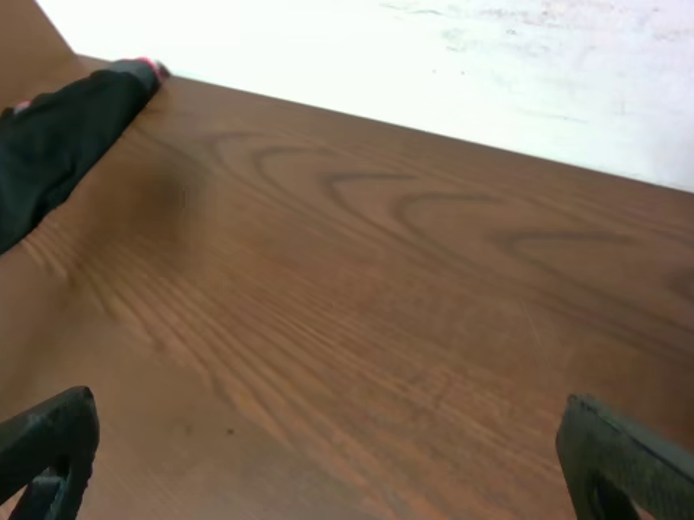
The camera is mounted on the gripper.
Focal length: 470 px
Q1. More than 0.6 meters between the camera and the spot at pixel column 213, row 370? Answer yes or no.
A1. No.

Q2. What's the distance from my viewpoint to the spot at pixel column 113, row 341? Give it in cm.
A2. 46.5 centimeters.

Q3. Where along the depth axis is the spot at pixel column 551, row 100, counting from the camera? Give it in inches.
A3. 16.4 inches.

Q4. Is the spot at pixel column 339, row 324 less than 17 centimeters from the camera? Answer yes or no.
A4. No.

